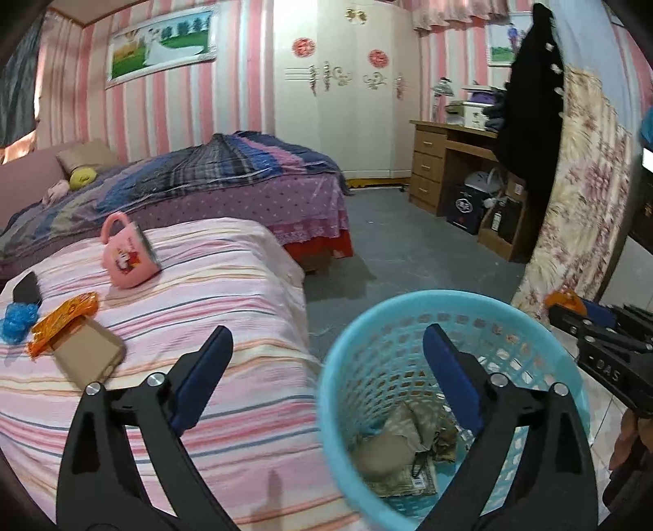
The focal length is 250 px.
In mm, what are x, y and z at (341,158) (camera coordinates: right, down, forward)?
(143, -959, 2262)

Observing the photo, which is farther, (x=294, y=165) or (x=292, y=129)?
(x=292, y=129)

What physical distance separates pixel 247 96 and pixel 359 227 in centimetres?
191.6

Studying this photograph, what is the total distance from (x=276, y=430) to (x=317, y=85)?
7.740ft

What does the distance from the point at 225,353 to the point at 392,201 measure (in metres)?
2.161

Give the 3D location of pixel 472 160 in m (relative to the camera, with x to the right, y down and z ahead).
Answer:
(1.136, -0.774, 1.618)

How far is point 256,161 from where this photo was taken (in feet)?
2.889

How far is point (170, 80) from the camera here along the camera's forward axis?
1.736 m

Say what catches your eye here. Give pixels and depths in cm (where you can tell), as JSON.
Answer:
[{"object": "block", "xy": [383, 449], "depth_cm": 24.1}, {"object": "blue scrunchie", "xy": [18, 322]}, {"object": "pink mug", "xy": [129, 257], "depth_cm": 23.8}, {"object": "orange wrapper", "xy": [65, 318]}, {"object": "tan flat card", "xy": [88, 355]}, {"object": "light-blue mesh basket", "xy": [428, 296]}]

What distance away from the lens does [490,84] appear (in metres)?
1.391

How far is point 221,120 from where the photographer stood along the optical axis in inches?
86.53

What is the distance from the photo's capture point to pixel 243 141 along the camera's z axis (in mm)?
1665

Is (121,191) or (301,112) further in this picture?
(301,112)

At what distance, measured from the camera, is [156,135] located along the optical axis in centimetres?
198.4

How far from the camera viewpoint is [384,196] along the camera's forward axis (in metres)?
2.225

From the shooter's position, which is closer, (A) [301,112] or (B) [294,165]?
(B) [294,165]

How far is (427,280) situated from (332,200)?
1.936 ft

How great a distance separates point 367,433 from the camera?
28.8 cm
